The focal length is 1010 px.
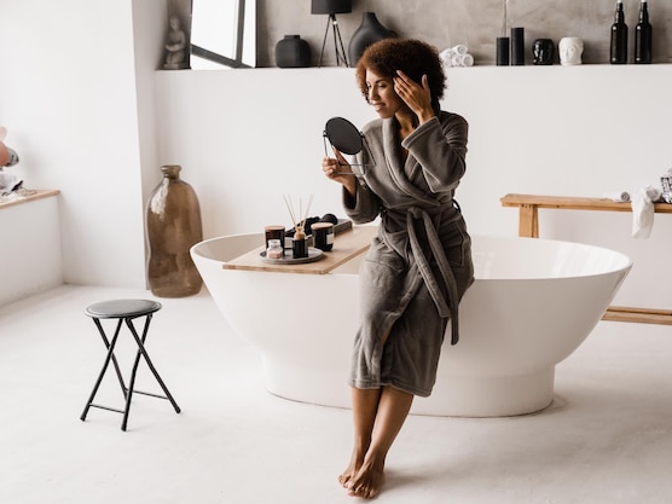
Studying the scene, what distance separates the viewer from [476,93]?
528 centimetres

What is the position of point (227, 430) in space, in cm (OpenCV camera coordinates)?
(-39, 64, 364)

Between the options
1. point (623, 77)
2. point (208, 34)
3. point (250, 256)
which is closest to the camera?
point (250, 256)

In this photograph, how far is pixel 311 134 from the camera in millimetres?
5626

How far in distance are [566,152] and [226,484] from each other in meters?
2.80

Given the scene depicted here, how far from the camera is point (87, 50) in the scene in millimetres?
5703

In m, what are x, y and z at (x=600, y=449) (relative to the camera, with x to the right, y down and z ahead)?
(0.90, 0.67, 3.43)

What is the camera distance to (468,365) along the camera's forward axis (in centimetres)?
360

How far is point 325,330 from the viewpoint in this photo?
12.1 ft

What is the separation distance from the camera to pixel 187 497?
3107mm

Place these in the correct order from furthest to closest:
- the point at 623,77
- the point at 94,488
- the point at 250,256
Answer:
the point at 623,77, the point at 250,256, the point at 94,488

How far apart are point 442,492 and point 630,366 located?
1528 millimetres

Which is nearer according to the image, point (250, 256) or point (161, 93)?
point (250, 256)

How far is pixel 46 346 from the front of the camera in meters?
4.76

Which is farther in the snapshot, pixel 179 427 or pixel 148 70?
pixel 148 70

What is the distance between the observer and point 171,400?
384 cm

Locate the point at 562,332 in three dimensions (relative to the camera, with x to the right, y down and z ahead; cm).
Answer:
(80, 28, 355)

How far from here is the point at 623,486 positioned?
314 cm

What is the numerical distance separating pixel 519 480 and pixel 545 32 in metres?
2.85

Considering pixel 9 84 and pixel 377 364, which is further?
pixel 9 84

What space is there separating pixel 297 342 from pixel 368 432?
0.61 meters

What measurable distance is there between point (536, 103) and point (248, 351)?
1.96 metres

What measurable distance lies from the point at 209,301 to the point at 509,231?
5.48 ft
